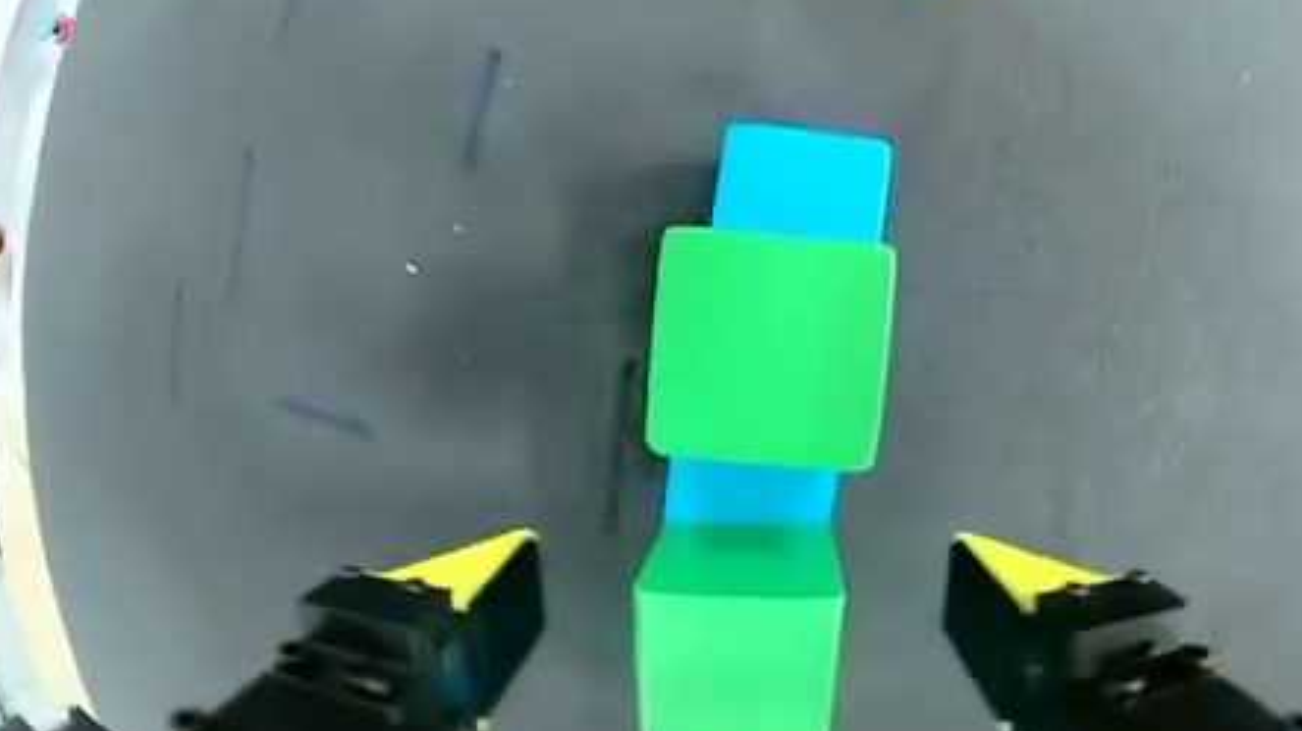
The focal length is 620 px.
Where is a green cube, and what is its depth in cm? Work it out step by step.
Position in the image: (767, 361)
Opposite edges: (651, 338), (889, 360)
Size in the image = √((889 - 651)² + (360 - 338)²) = 239 px
True size ≈ 3.0 cm
Distance = focal length · true size / size in the image = 620 · 3.0 / 239 = 7.8 cm
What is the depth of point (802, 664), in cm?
7.8
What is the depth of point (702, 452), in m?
0.079
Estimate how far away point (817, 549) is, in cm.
9.7
